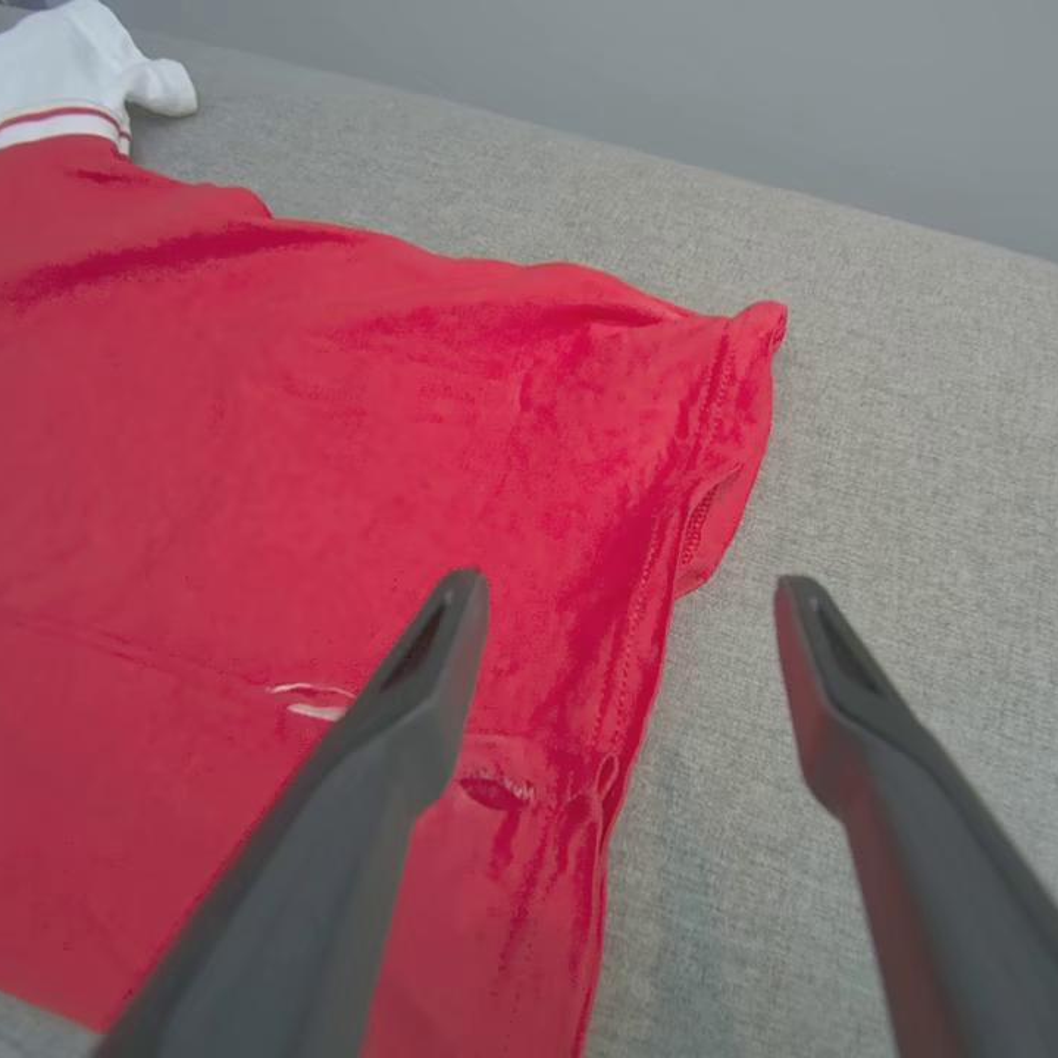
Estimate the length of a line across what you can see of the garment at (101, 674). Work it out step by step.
Physical span ≈ 24.7 cm
Opposite edges: (5, 991), (249, 192)
Span in pixels = √((249 − 5)² + (991 − 192)²) = 835 px
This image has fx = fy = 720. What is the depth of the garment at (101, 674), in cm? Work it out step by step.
Depth = focal length × physical span / span in pixels = 720 × 24.7 / 835 = 21.3 cm
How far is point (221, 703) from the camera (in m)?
0.184
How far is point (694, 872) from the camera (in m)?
0.173
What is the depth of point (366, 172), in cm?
29.2
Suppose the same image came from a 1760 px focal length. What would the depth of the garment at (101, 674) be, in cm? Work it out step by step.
Depth = focal length × physical span / span in pixels = 1760 × 24.7 / 835 = 52.1 cm
